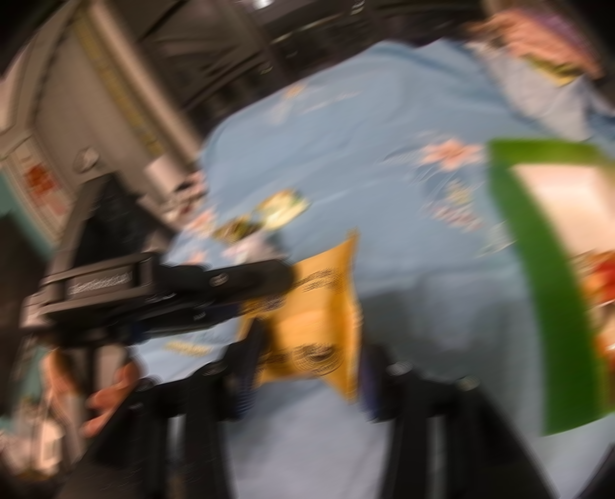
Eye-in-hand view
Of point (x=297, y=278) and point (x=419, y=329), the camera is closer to point (x=297, y=278).
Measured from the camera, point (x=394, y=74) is 41 cm away.
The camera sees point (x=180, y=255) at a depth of 50 cm.
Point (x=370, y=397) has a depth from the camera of 7 cm.
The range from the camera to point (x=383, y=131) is 45 cm.
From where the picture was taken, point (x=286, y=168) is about 55 cm away.
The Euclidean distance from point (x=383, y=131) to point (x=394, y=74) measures 17 cm.
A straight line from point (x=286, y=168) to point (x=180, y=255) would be 33 cm long.
